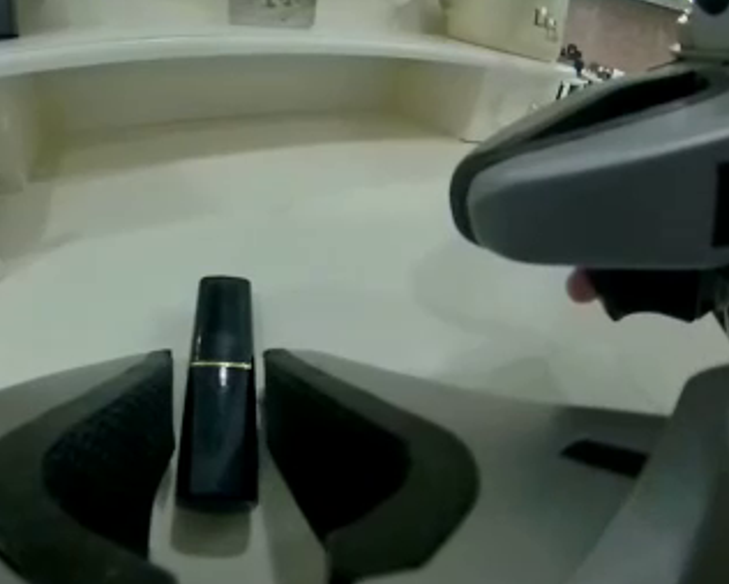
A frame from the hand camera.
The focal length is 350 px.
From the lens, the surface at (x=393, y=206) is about 22.9 cm away.
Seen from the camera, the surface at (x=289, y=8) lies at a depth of 17.7 cm.
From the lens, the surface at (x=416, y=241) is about 20.9 cm away.
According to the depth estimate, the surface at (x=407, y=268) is 18.9 cm from the camera.
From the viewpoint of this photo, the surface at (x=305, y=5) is 18.4 cm away.
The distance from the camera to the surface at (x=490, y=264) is 21.2 cm.
